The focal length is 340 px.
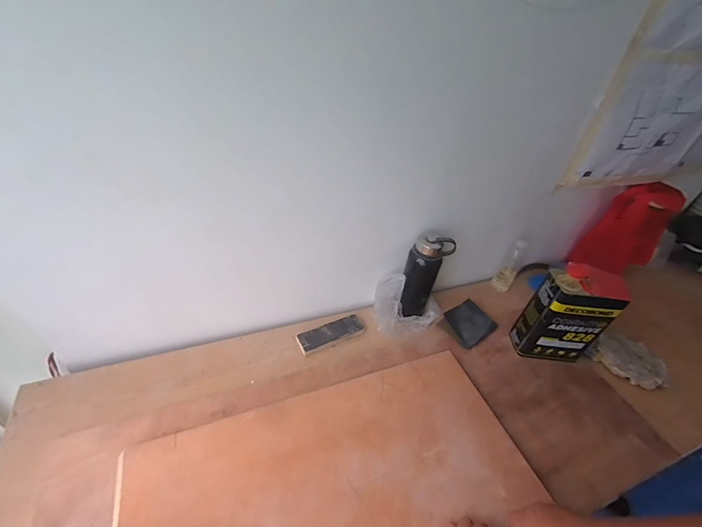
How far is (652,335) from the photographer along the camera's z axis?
100.0cm

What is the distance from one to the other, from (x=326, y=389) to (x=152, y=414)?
0.363 metres

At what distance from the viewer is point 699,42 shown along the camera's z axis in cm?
74.9

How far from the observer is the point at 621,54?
699 millimetres

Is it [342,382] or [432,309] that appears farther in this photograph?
[432,309]

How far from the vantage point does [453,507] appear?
2.009ft

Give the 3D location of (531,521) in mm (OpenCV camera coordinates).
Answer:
(260, 372, 487)

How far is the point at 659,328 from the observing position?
3.371 ft

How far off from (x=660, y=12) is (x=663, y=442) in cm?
90.7

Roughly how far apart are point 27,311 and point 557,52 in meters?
1.216

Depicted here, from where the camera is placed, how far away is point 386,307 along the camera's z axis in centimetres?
88.2

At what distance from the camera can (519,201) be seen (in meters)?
1.023

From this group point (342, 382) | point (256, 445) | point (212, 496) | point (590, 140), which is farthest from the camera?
point (590, 140)

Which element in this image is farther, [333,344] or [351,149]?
[351,149]

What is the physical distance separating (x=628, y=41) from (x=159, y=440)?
1.212 metres

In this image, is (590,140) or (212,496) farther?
(590,140)

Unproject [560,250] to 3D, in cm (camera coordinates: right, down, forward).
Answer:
(71.4, -4.4, 115.5)

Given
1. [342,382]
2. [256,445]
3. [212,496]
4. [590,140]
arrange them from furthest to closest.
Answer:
1. [590,140]
2. [342,382]
3. [256,445]
4. [212,496]

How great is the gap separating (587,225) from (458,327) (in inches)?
23.02

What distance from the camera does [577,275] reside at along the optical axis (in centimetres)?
73.8

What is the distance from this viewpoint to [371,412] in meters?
0.718

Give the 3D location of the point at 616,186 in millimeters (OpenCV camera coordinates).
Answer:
(756, -220, 964)

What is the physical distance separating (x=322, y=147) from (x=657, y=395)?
107.5 cm
